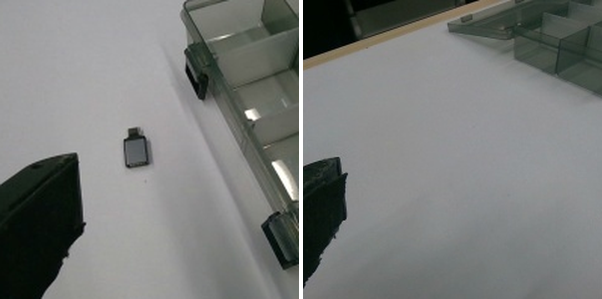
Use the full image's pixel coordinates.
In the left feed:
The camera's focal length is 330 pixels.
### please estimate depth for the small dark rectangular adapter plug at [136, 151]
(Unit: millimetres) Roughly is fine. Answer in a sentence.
Its depth is about 212 mm.

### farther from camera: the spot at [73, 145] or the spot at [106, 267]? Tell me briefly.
the spot at [73, 145]

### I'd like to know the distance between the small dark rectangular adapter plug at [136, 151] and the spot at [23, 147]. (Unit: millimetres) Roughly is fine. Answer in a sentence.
My estimate is 77 mm.

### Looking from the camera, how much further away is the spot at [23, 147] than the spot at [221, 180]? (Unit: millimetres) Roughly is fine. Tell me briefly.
33 mm behind.

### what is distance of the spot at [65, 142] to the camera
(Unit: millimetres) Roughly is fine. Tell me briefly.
Approximately 230 mm.

